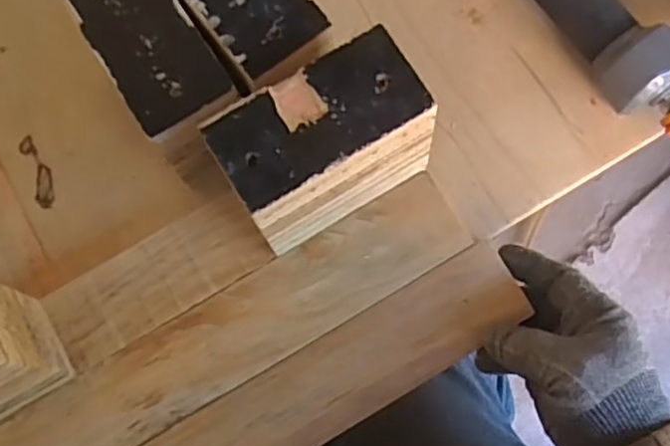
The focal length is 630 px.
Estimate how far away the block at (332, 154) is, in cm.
38.7
